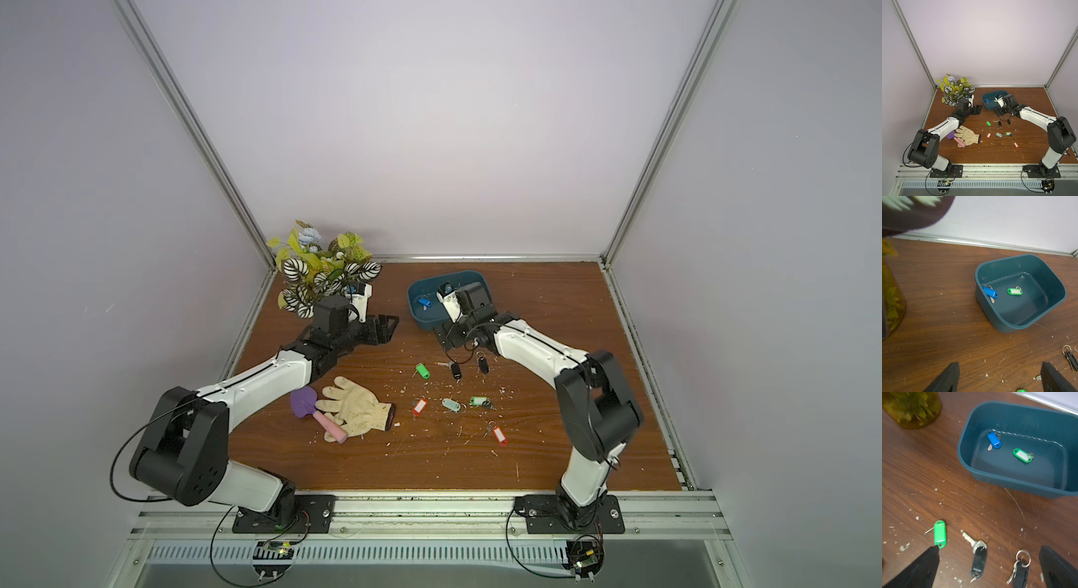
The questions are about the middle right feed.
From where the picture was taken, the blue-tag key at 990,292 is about 294 mm away.
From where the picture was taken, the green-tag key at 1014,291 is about 317 mm away.
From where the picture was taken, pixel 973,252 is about 384 mm away.
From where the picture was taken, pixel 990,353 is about 224 mm away.
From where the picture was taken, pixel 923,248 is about 343 mm away.
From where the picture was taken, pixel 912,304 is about 250 mm away.
